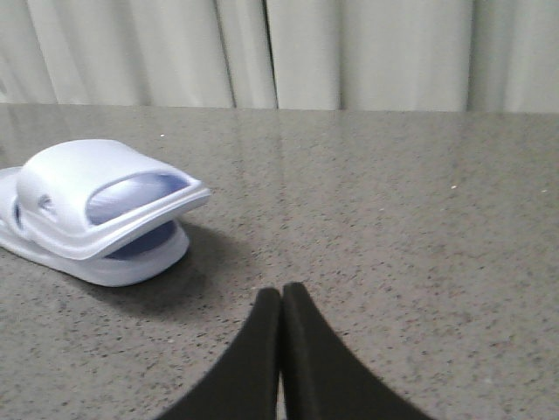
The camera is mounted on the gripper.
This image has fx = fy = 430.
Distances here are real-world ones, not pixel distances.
[INFO] measured distance the spot at <127, 31> to the spot at <538, 47>: 0.58m
[INFO] the spot at <526, 318> z distance from camera: 0.26m
[INFO] viewer distance to the spot at <133, 159>: 0.31m
[INFO] the spot at <127, 31> depth from viewpoint: 0.69m
[INFO] farther item, the spot at <538, 47> vs the spot at <256, 227>: The spot at <538, 47>
[INFO] distance between the spot at <245, 289> and the spot at <153, 304>: 0.06m
[INFO] line length the spot at <133, 159> to the spot at <256, 227>: 0.12m
[INFO] the spot at <153, 304> range from camera: 0.30m
